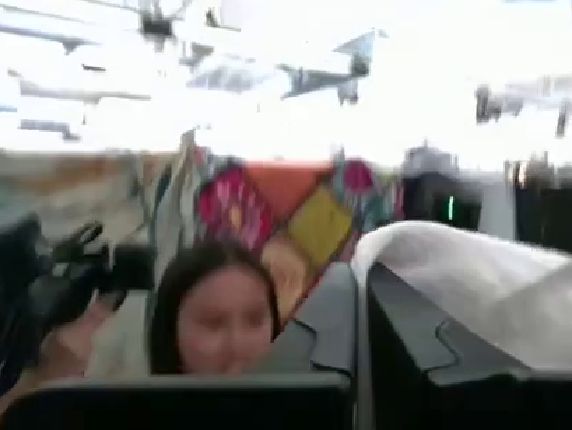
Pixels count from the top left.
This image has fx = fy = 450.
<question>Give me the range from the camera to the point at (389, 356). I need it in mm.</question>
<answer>71</answer>
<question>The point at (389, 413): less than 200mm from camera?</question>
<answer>yes</answer>
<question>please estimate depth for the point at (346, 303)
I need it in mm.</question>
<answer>82</answer>
